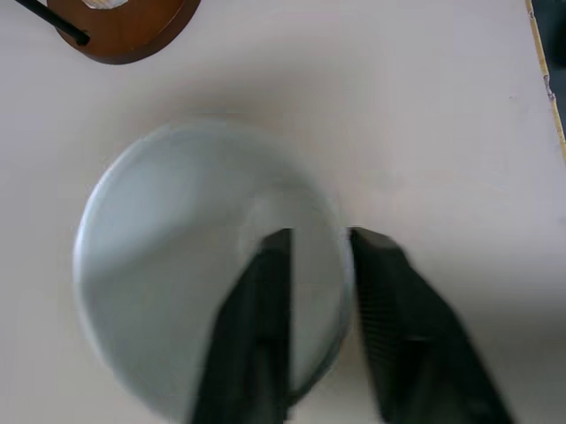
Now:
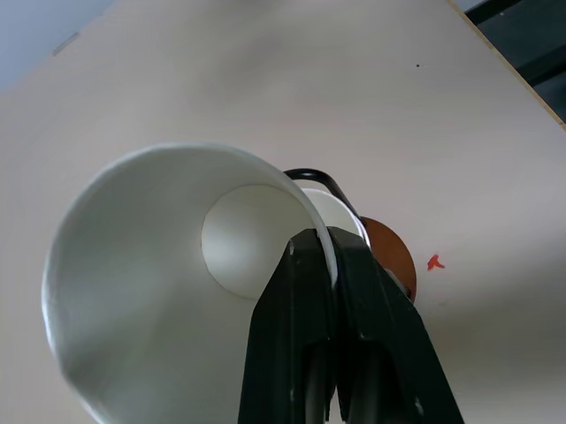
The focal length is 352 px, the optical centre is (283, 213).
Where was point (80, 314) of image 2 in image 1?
moved
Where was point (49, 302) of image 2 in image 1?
moved
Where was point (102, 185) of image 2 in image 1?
moved
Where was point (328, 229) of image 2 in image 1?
on the gripper
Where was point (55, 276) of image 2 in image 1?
moved
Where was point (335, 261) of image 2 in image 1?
on the gripper
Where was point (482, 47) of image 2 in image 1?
out of view
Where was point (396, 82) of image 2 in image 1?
out of view
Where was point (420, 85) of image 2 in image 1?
out of view
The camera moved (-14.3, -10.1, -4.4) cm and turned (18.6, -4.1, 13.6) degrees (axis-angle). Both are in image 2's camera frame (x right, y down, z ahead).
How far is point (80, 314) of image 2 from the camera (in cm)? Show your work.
In image 1: it moved, so can't triangulate
Estimated depth ≈ 8.3 cm
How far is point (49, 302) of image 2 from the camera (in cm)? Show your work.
In image 1: it moved, so can't triangulate
Estimated depth ≈ 7.8 cm
